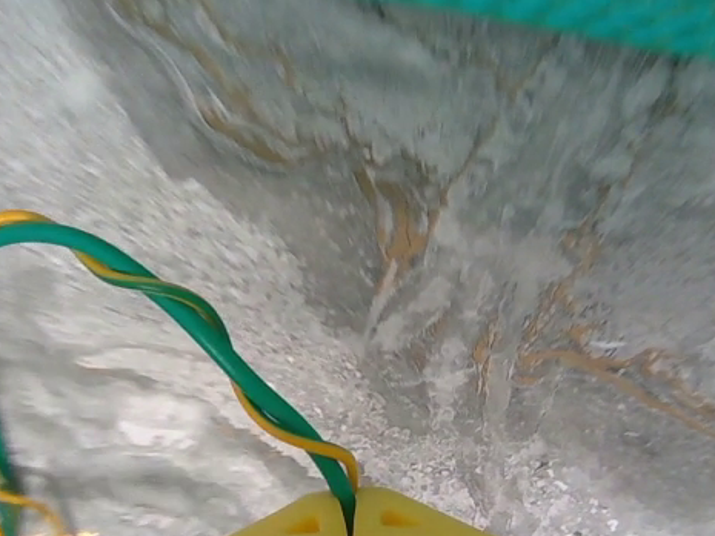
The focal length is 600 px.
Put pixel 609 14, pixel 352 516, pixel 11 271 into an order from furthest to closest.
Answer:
pixel 11 271, pixel 609 14, pixel 352 516

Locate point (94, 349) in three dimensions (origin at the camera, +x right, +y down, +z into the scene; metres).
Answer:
(-0.071, 0.022, 0.160)

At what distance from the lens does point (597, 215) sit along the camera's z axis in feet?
0.549

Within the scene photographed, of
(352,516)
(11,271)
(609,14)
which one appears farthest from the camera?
(11,271)

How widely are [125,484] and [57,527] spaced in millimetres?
22

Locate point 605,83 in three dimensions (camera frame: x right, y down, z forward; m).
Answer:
(0.068, -0.051, 0.169)

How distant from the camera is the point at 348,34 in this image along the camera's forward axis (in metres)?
0.165

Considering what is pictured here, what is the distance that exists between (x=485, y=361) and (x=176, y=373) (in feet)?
0.277

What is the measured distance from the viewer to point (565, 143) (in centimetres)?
16.8

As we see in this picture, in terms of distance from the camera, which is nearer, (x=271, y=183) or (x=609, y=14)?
(x=609, y=14)

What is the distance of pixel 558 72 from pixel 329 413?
0.370 feet

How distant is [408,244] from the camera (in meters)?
0.165

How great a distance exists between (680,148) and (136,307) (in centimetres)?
15.6

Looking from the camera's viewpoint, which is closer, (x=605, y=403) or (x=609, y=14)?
(x=609, y=14)

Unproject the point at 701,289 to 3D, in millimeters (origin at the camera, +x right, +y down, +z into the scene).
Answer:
(96, 6, 168)

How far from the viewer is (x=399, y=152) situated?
0.165m

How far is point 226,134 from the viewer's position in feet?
0.535

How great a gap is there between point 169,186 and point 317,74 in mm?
50

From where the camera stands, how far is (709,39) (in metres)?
0.143

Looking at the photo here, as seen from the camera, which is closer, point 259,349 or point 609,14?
point 609,14

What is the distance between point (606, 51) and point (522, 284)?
6.8 centimetres

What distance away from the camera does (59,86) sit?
161 mm

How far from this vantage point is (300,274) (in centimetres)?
16.3
